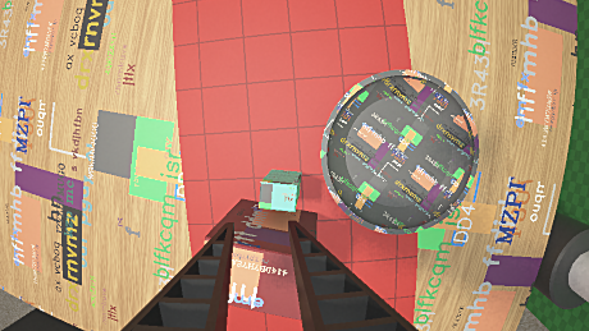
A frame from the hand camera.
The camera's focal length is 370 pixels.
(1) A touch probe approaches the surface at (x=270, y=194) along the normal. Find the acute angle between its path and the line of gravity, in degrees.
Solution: 0
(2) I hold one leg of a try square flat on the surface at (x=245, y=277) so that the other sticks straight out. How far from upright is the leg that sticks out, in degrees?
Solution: 0
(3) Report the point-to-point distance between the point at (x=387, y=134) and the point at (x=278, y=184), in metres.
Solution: 0.11
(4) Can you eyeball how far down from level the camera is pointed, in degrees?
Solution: 82
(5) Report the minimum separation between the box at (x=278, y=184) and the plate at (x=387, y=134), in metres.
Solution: 0.02
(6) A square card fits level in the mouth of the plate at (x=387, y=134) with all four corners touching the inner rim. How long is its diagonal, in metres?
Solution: 0.13
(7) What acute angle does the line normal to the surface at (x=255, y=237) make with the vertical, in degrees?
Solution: 90
